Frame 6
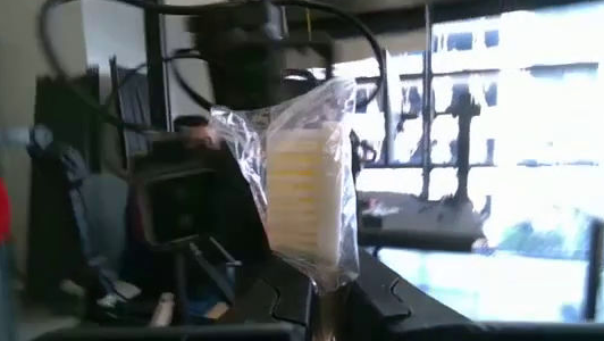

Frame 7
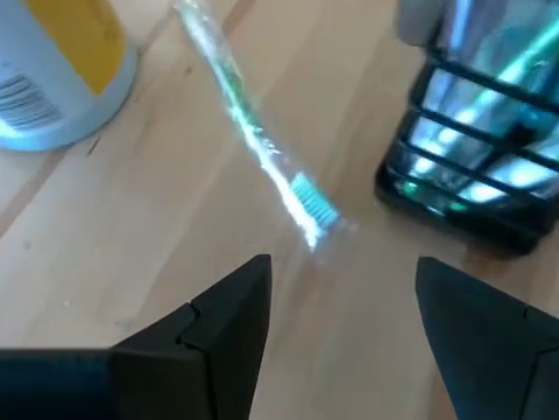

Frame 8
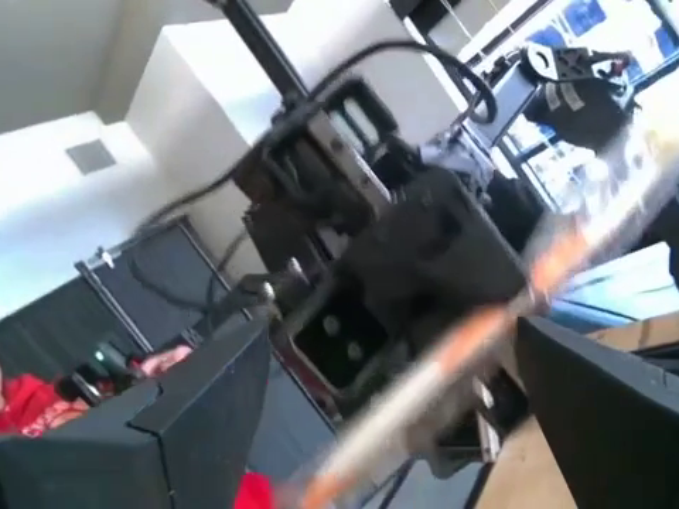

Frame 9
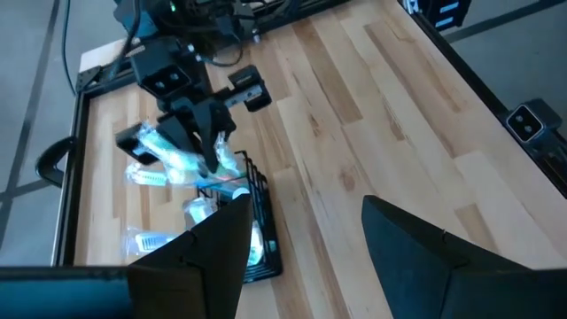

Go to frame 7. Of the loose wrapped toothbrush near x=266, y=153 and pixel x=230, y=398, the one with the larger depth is the loose wrapped toothbrush near x=266, y=153.
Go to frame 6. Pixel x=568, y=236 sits 310 cm from the camera.
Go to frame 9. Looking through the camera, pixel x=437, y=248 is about 7 cm away.
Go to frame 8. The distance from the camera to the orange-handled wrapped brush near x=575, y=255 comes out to 13 cm.
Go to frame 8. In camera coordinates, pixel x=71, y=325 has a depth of 186 cm.
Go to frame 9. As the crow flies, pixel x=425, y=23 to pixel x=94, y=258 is 74 cm.
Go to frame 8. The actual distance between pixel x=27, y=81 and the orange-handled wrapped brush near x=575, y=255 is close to 347 cm.
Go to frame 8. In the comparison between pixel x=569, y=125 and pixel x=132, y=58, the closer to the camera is pixel x=569, y=125.
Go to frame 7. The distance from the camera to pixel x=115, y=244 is 20 cm.
